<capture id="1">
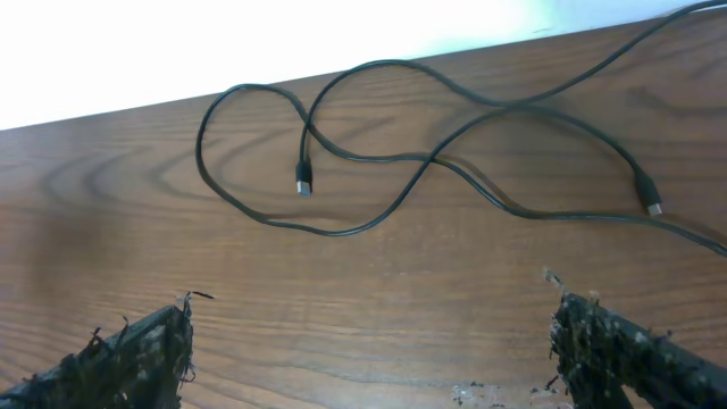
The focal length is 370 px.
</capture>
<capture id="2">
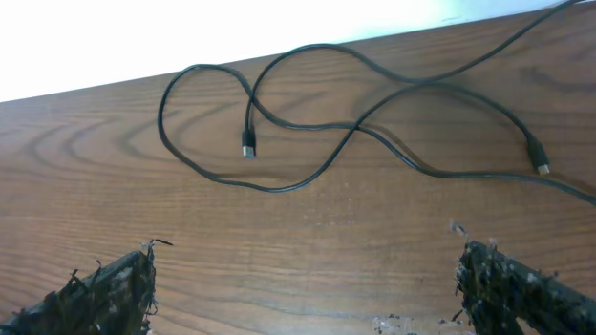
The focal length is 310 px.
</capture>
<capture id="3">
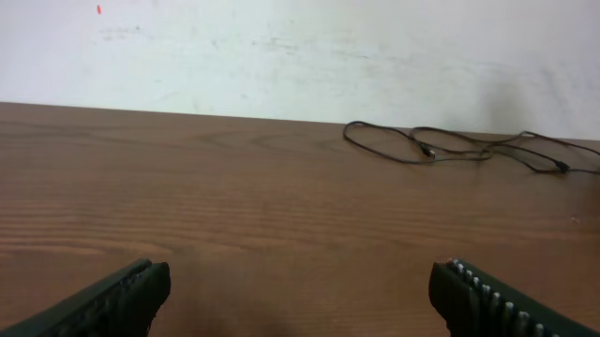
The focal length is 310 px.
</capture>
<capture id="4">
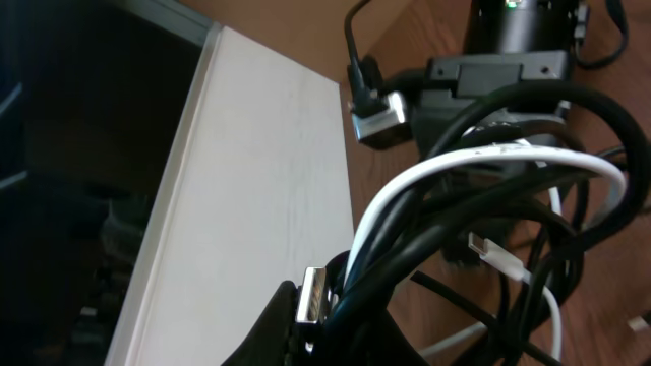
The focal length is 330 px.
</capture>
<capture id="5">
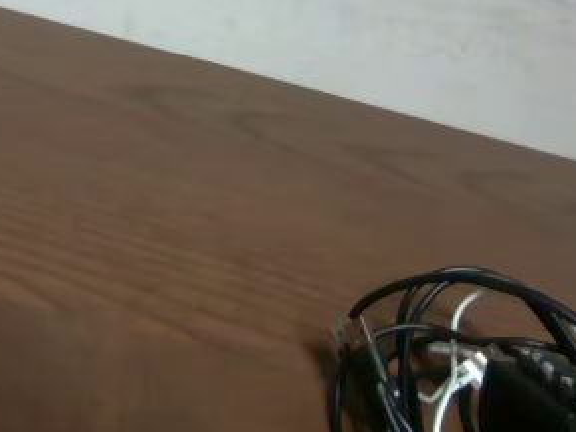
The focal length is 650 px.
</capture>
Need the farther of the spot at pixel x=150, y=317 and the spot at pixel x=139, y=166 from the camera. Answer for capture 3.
The spot at pixel x=139, y=166
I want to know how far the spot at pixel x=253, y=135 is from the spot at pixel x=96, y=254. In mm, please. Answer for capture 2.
~258 mm
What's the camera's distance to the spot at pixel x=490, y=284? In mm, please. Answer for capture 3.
~75 mm
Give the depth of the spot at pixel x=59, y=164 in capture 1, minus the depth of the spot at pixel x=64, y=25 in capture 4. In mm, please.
-254 mm
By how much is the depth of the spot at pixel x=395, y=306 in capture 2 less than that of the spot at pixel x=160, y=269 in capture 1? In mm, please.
119 mm
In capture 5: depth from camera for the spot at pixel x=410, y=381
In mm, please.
~308 mm
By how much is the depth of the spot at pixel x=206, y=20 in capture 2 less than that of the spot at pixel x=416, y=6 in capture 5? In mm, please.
246 mm
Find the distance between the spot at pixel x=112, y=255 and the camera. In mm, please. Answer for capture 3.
~292 mm
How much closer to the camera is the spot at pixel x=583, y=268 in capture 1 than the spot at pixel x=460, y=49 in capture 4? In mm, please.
329 mm
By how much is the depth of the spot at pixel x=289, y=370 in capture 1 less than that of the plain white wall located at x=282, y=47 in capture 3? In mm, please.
233 mm
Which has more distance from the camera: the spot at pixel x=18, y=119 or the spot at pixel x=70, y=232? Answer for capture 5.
The spot at pixel x=18, y=119
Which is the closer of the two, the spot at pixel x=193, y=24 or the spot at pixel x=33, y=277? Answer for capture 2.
The spot at pixel x=193, y=24
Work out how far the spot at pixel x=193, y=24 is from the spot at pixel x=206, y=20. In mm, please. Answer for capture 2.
~18 mm
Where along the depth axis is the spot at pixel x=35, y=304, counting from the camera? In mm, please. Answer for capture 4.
~912 mm
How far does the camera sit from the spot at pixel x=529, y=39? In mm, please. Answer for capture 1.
~342 mm
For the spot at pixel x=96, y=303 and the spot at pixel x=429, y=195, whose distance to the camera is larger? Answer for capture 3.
The spot at pixel x=429, y=195
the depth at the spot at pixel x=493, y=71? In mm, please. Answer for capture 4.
~153 mm
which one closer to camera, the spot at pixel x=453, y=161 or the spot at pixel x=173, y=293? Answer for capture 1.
The spot at pixel x=453, y=161
